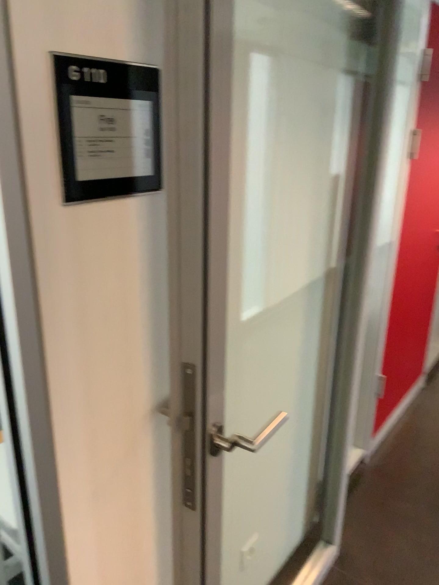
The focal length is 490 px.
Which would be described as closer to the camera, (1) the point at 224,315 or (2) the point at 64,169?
(2) the point at 64,169

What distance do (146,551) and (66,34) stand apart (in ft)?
3.39

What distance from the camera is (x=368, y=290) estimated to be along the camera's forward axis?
1.99m

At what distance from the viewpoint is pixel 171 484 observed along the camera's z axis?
1.13 m

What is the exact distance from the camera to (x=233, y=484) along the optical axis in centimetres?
136

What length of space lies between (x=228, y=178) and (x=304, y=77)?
543mm

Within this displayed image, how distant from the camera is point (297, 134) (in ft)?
4.10

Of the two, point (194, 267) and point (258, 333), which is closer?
point (194, 267)

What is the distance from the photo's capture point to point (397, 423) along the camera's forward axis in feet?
8.73

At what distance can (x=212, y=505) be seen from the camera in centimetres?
98

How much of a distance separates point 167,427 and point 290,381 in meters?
0.52

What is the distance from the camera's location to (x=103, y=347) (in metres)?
0.87

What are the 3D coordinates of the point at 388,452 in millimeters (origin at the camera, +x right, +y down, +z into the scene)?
(889, 870, 2547)

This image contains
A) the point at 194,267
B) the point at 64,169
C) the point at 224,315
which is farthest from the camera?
the point at 224,315

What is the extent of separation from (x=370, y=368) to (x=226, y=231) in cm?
162

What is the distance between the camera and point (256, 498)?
149cm

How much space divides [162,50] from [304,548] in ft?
6.14

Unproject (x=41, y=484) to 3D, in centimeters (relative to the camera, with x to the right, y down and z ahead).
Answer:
(-31, 35, 86)

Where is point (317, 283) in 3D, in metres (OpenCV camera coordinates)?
(0.31, -0.01, 1.53)

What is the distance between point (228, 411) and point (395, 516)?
134 cm

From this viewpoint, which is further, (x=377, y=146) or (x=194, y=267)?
(x=377, y=146)

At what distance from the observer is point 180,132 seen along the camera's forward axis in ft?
2.57

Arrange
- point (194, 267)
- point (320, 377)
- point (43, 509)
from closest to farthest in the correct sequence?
point (194, 267)
point (43, 509)
point (320, 377)
